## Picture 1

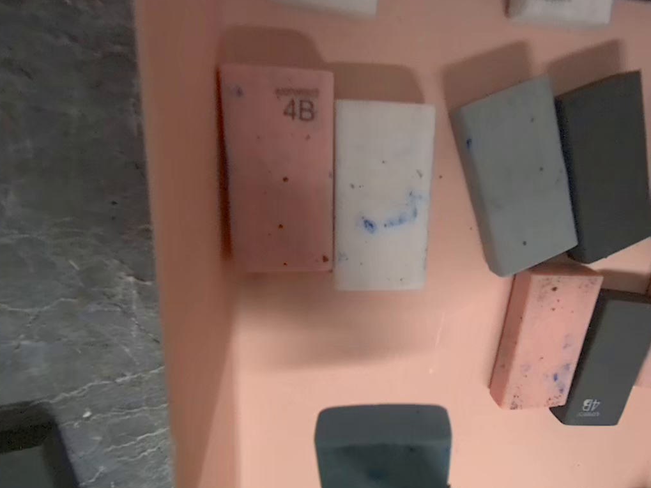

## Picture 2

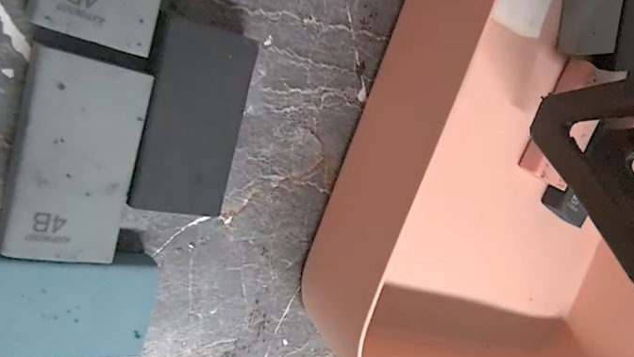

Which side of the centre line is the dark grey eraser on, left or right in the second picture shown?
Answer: Left.
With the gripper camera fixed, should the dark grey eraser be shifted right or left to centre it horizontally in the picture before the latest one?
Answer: Left.
